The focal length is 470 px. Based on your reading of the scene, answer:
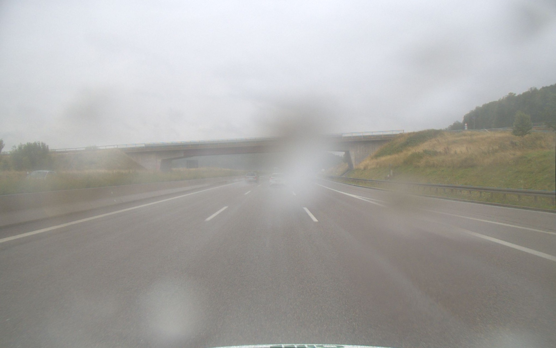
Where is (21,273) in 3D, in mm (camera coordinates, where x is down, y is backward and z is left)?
(1461, -7016, 3911)

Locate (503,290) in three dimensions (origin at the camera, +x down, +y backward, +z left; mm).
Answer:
(1508, -6222, -2943)

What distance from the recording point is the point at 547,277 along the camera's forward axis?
23.0 ft

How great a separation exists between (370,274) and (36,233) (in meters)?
8.61

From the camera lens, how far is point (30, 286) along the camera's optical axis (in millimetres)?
6279

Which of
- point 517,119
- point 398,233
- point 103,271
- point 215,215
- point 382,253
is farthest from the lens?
point 517,119

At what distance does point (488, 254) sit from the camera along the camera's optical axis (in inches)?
356

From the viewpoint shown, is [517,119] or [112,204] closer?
[112,204]

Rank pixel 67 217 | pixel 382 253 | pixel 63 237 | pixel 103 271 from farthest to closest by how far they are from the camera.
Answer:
pixel 67 217 > pixel 63 237 > pixel 382 253 > pixel 103 271

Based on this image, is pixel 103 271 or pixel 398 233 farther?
pixel 398 233

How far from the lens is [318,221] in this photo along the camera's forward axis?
49.5 ft

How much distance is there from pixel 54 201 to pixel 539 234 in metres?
14.4

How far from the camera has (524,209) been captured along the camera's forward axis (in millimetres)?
20593

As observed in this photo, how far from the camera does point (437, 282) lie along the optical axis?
656 cm

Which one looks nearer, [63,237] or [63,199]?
[63,237]

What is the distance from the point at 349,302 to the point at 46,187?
41.5 feet

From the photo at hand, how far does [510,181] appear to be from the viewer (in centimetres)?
3112

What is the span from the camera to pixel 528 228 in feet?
44.8

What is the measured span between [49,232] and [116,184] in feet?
33.0

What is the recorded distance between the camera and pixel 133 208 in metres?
19.5

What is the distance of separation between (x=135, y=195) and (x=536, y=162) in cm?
2597

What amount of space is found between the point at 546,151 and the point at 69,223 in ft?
104

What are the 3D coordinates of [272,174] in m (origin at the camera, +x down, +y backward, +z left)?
(0.32, -45.12, 0.94)
